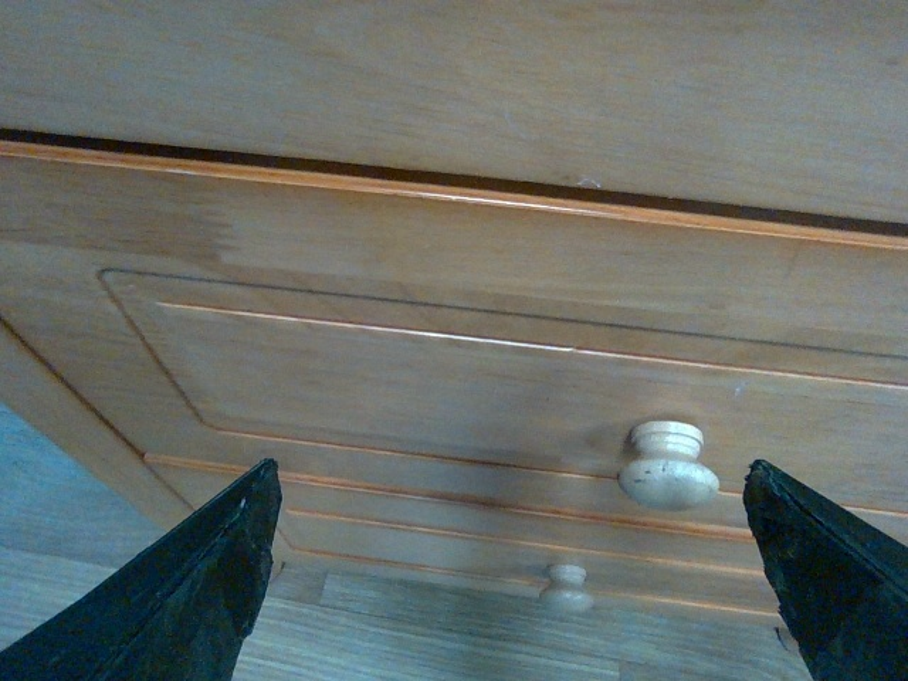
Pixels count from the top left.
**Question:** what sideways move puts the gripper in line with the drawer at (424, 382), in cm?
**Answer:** 1.6 centimetres to the left

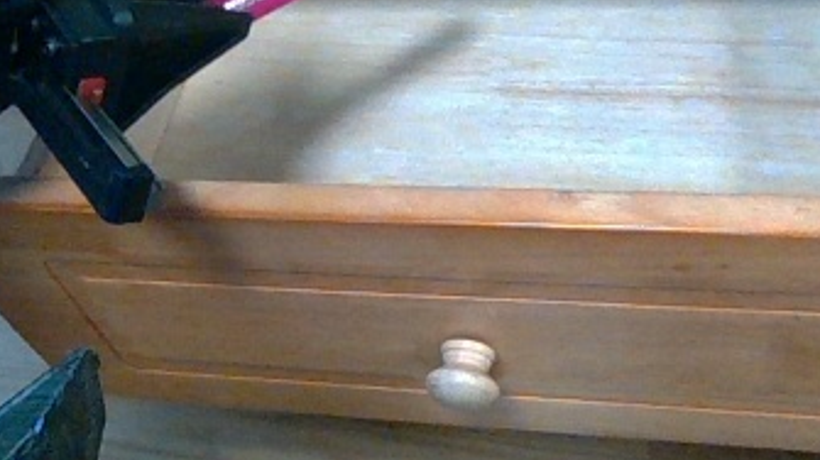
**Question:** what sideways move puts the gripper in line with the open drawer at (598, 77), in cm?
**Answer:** 8.0 centimetres to the right

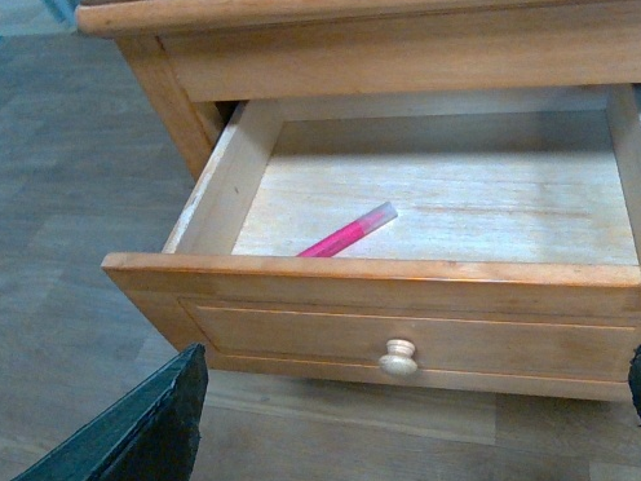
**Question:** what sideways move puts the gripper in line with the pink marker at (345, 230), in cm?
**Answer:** 2.5 centimetres to the left

